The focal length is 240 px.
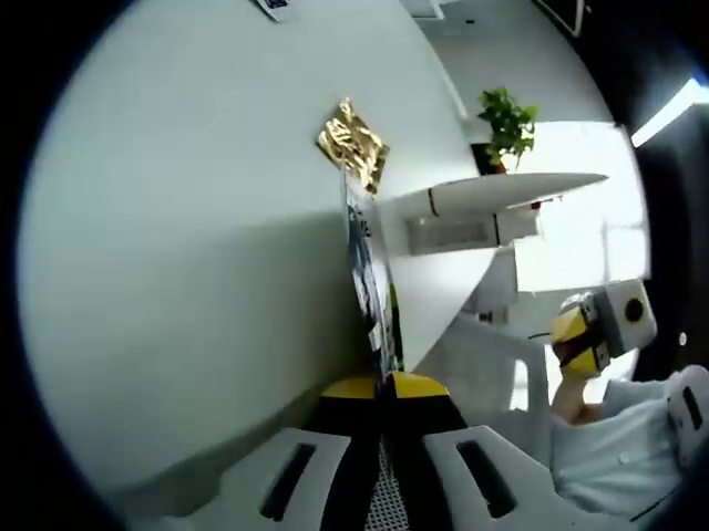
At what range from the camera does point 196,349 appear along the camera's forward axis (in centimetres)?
6.1

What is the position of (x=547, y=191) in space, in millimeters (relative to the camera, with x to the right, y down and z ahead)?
(125, -59, 131)

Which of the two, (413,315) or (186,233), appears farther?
(413,315)

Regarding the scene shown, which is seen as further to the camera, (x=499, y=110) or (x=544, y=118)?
(x=544, y=118)

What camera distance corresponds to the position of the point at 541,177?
0.429 feet

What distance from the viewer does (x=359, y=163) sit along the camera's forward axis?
148 millimetres

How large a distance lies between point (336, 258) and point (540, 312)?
2.514 metres

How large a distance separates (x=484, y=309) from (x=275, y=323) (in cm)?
190.5

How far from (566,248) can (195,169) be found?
8.387 ft

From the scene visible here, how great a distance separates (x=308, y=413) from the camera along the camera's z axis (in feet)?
0.327

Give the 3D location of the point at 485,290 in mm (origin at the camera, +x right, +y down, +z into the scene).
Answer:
(854, 139, 1707)

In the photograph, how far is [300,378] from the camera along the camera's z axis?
3.91 inches

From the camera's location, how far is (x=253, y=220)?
0.085 metres

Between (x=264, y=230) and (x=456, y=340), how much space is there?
0.303 meters

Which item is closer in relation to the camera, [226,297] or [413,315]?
[226,297]

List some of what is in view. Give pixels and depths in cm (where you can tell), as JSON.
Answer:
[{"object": "pack", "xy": [366, 276]}, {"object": "gold foil packet", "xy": [353, 143], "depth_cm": 14.4}]

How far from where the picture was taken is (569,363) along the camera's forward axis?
0.327ft

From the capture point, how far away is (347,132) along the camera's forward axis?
0.139 m
